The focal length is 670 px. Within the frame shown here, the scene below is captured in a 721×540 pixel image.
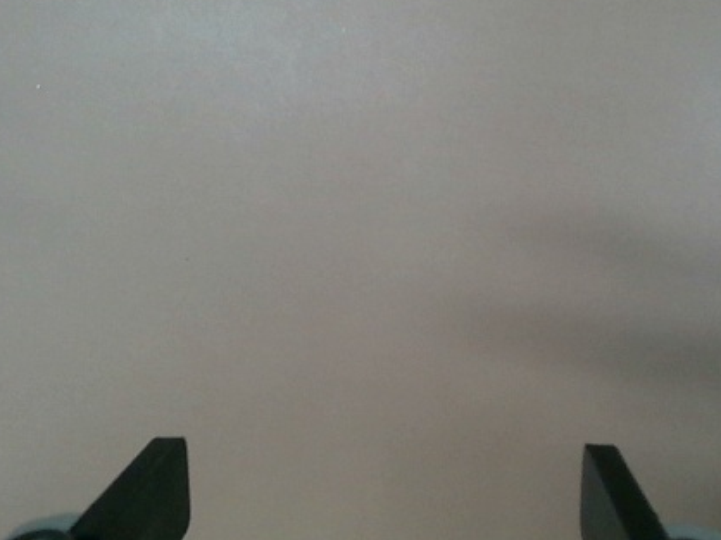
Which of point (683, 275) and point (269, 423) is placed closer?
point (683, 275)

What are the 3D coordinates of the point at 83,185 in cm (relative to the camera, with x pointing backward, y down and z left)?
(-65.4, -8.1, 25.9)

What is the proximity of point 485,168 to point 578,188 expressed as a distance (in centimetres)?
8.7

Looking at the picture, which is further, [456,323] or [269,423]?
[269,423]

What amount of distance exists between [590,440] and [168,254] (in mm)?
442

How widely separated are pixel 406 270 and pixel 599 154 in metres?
0.20

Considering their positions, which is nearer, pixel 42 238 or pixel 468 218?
pixel 468 218

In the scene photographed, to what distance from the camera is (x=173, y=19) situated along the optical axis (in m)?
0.61

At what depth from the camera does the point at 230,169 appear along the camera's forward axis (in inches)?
24.80

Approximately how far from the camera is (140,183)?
645 mm

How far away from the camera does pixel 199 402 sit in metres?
0.69

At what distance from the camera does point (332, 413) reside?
668mm

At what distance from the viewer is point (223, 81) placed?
613mm

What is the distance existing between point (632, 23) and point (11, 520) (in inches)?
30.91

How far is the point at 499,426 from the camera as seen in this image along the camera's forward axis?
645mm

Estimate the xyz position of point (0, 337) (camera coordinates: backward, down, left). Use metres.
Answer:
(-0.700, 0.065, 0.353)

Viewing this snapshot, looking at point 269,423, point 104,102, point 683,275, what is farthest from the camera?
point 269,423

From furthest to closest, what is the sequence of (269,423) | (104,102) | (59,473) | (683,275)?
(59,473), (269,423), (104,102), (683,275)

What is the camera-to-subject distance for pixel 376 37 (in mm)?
584

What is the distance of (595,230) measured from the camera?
23.33 inches

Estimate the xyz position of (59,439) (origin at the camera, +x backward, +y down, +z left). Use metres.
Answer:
(-0.716, 0.169, 0.301)

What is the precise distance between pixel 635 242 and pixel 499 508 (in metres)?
0.29

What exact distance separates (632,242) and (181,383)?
1.486ft
